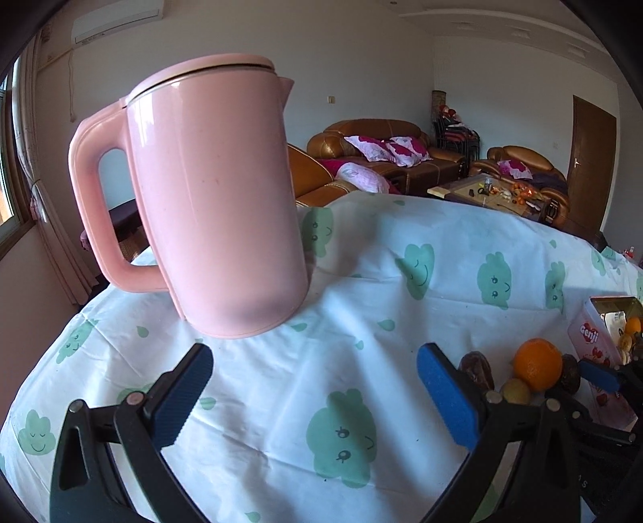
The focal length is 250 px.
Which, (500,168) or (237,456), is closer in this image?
(237,456)

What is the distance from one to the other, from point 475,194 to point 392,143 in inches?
50.88

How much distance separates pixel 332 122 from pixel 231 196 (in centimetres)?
278.5

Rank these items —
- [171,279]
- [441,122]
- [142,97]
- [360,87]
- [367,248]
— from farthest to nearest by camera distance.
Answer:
1. [441,122]
2. [360,87]
3. [367,248]
4. [171,279]
5. [142,97]

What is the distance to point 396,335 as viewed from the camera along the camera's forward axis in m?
0.177

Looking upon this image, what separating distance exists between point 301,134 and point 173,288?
251.9 cm

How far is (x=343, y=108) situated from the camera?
236.1 centimetres

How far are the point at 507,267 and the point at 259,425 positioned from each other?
278mm

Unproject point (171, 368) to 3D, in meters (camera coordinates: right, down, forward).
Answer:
(-0.121, 0.079, 0.173)

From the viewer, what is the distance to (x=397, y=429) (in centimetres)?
12.5

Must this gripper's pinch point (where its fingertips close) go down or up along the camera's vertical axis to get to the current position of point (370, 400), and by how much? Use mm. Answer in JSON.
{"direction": "down", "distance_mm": 48}

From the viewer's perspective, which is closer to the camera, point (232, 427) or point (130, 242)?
point (232, 427)

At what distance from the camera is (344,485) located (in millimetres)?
98

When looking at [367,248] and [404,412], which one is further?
[367,248]

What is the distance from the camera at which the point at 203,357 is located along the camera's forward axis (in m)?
0.093

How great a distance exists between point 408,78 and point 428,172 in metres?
2.053

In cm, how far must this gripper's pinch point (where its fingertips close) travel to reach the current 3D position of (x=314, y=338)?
6.1

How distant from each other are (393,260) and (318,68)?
9.047ft

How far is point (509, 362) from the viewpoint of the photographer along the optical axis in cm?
14.9

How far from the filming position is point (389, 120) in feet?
8.495

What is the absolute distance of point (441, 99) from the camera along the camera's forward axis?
309.3cm

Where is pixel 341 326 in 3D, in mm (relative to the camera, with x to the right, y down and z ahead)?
(23, 42, 198)

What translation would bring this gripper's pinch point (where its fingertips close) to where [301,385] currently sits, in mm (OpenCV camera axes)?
(-9, 41, 26)

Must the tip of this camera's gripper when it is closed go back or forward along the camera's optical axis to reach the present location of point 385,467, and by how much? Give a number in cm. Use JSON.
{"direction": "back", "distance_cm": 2.7}

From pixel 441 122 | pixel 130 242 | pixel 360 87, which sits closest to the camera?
pixel 130 242

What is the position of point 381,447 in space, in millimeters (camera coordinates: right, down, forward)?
(40, 102, 116)

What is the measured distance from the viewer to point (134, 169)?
0.421 feet
